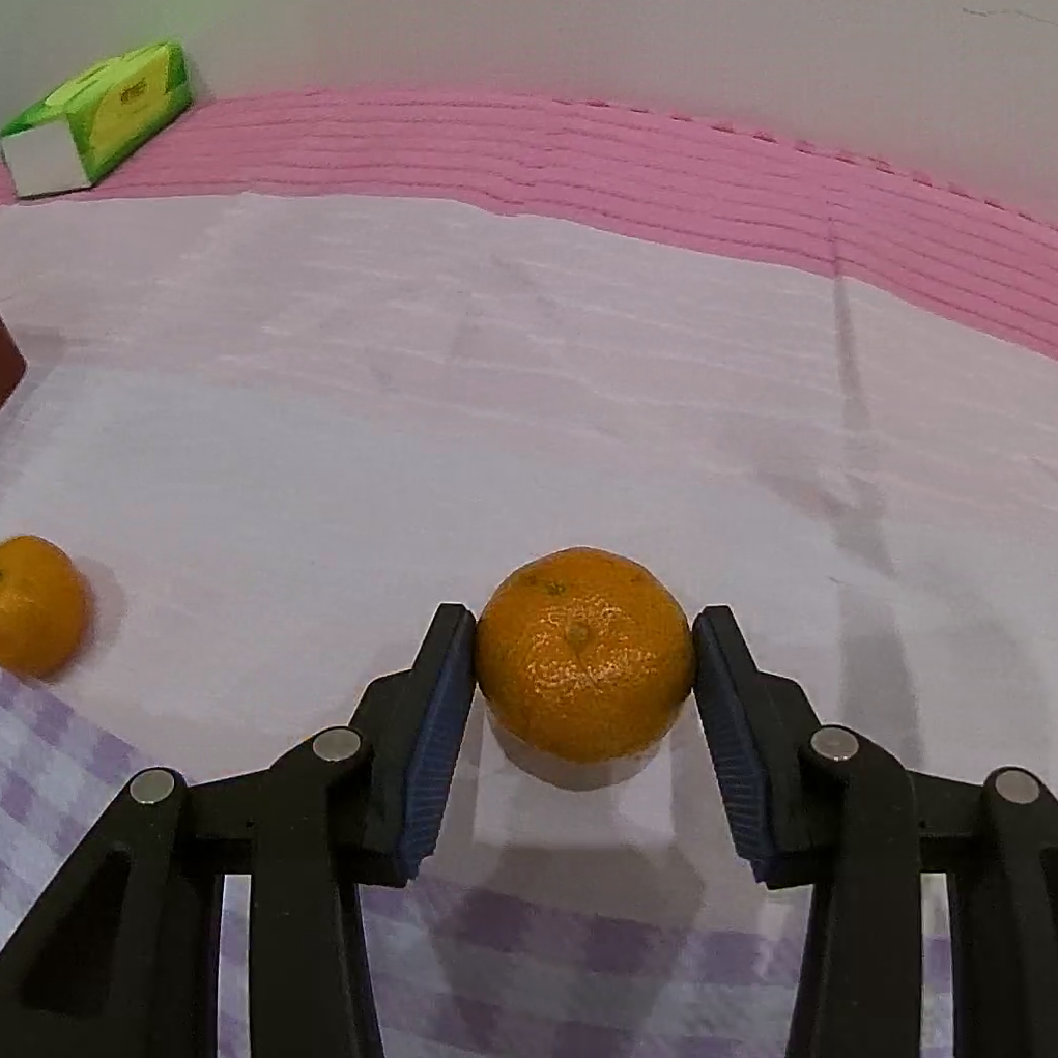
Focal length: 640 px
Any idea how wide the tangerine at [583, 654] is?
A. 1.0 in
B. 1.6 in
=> B. 1.6 in
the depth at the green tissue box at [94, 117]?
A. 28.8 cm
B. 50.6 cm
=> A. 28.8 cm
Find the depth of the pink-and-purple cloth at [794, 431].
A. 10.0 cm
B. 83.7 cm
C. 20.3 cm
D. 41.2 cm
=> C. 20.3 cm
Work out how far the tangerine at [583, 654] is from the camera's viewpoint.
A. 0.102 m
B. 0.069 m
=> A. 0.102 m
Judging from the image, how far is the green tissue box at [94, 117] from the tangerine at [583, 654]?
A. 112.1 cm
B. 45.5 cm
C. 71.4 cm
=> B. 45.5 cm
